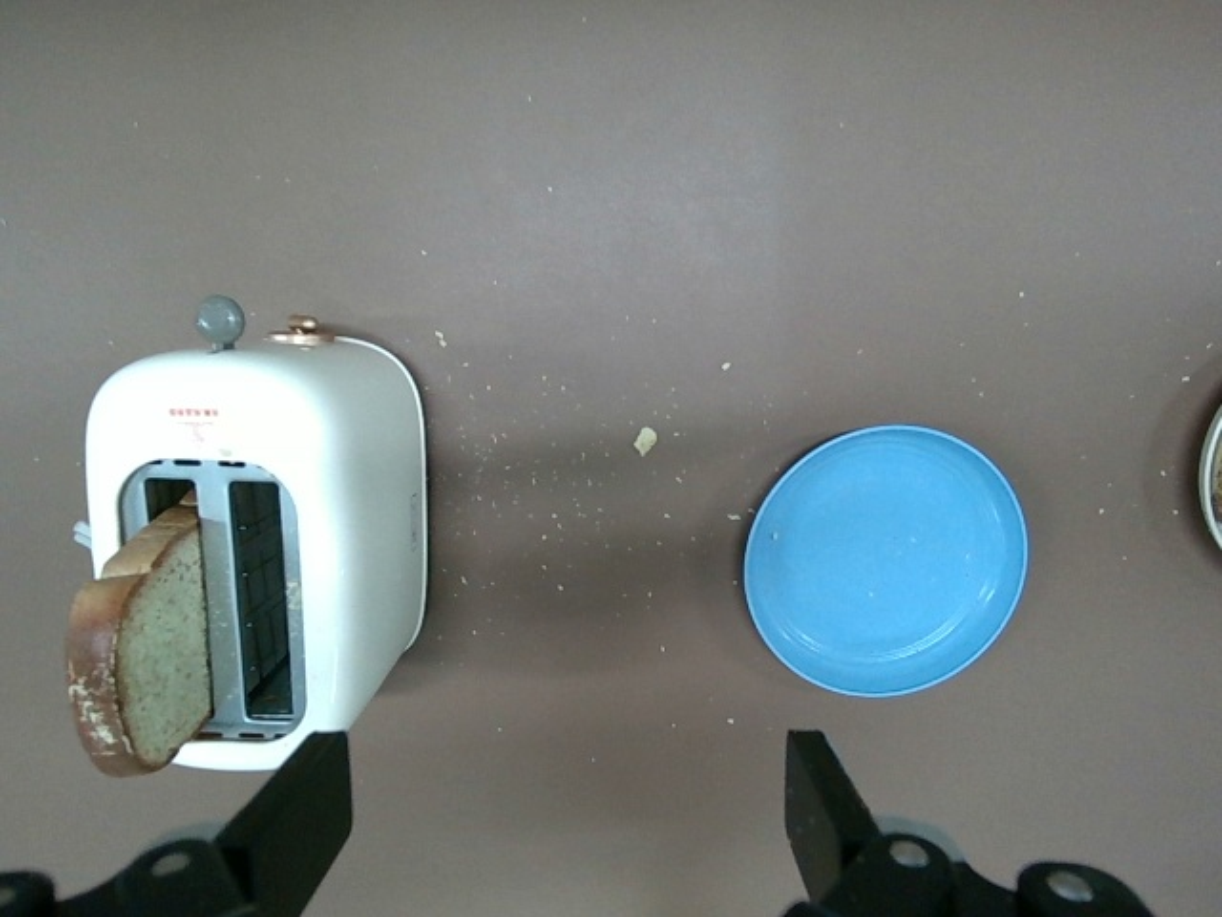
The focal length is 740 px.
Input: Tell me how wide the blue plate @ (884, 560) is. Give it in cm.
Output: 19.9
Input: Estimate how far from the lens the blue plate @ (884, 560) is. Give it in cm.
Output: 53.2
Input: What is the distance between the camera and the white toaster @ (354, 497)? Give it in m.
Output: 0.383
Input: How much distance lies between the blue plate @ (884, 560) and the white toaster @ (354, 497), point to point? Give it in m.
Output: 0.365
